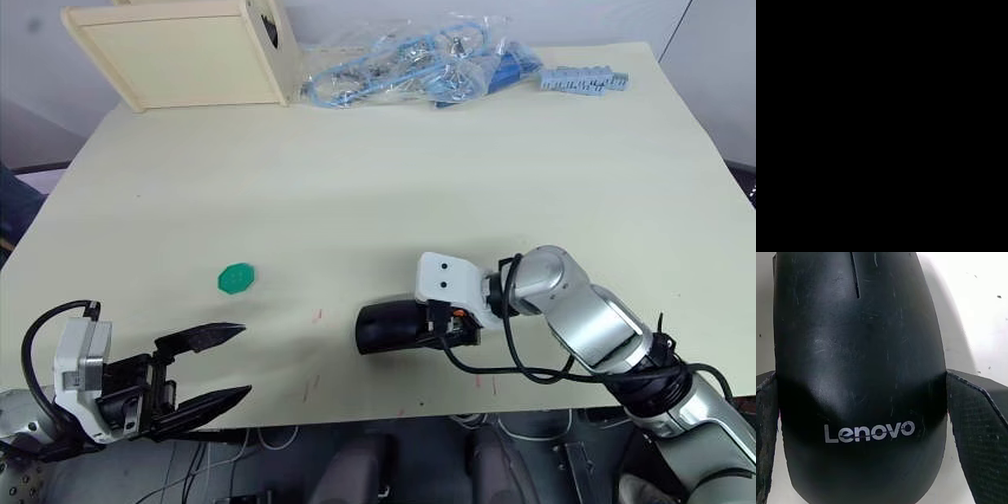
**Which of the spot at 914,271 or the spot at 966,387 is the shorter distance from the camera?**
Closer: the spot at 966,387

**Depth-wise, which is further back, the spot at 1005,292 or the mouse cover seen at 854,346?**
Probably the spot at 1005,292.

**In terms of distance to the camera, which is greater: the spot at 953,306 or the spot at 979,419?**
That would be the spot at 953,306.

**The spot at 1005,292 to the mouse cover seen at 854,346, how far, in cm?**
About 9.3 centimeters, straight-line.

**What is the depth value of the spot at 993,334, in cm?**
14.4 centimeters from the camera.

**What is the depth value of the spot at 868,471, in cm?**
Roughly 8.6 centimeters from the viewpoint.

